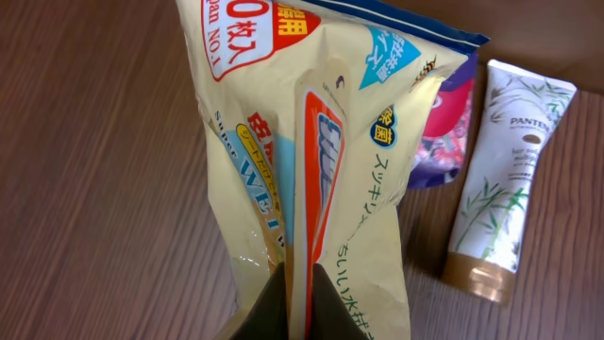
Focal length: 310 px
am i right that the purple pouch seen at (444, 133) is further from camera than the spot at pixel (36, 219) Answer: No
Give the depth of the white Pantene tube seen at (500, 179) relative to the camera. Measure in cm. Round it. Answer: It's about 25 cm away.
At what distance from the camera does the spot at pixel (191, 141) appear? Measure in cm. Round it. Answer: The spot at pixel (191, 141) sits about 29 cm away.
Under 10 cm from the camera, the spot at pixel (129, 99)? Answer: No
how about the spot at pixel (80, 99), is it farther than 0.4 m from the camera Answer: No
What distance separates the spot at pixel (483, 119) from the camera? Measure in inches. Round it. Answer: 11 in or so.
